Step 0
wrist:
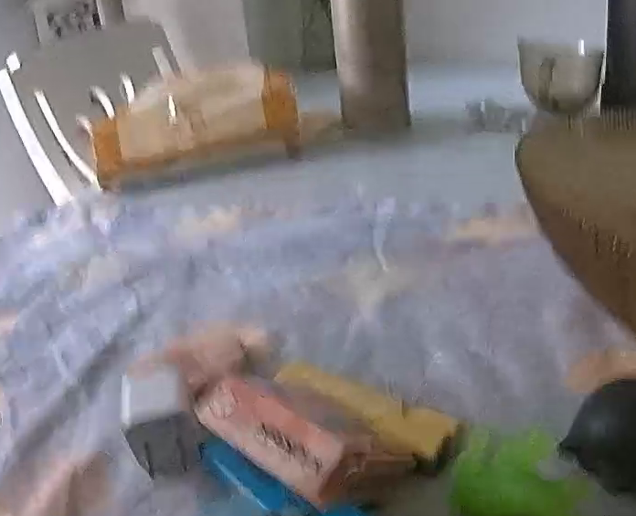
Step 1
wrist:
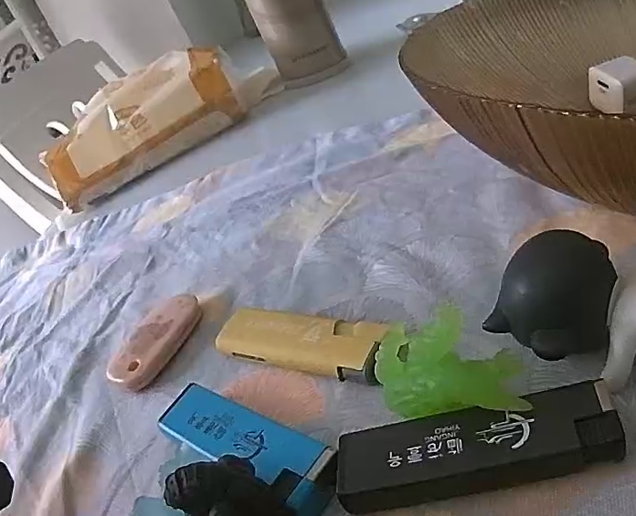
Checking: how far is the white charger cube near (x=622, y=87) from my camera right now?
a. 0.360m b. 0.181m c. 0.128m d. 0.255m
d
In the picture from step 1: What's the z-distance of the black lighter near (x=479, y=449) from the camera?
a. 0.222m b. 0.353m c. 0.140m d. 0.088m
c
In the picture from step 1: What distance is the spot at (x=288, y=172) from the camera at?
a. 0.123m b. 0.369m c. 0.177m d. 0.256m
b
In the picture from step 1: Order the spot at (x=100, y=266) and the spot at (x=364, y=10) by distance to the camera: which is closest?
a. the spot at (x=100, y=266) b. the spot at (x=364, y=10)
a
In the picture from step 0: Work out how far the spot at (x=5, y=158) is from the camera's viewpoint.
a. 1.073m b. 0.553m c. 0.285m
a
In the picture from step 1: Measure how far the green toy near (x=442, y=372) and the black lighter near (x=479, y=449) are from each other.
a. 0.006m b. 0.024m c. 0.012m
b
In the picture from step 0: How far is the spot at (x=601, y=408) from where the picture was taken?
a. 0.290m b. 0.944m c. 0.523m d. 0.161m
d
